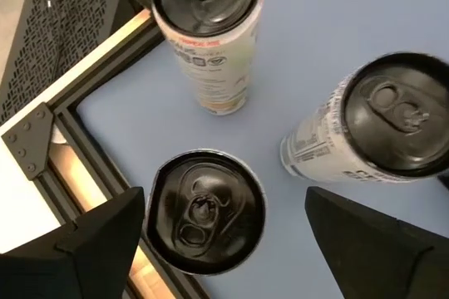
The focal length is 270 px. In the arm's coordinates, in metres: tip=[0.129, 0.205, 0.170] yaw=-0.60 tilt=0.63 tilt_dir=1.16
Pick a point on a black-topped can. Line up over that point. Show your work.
Black-topped can: at (205, 212)
Spot straight below the gripper: (225, 198)
Gap right in the image ≈ -0.008 m
Gap up in the image ≈ -0.006 m
Image right, in the arm's axes = (cos(yaw), sin(yaw)) = (cos(-0.60), sin(-0.60)) = (0.825, -0.565)
Image up, in the arm's axes = (-sin(yaw), cos(yaw)) = (0.565, 0.825)
Move = gap right × image right + gap up × image up = -0.008 × (0.825, -0.565) + (-0.006) × (0.565, 0.825) = (-0.010, 0.000) m
Target = tip + move = (0.129, 0.205) + (-0.010, 0.000) = (0.119, 0.205) m
Length of the move = √((-0.010)² + 0.000²) = 0.010 m
Lined up to begin with (within 0.02 m)? 0.010 < 0.02, so yes
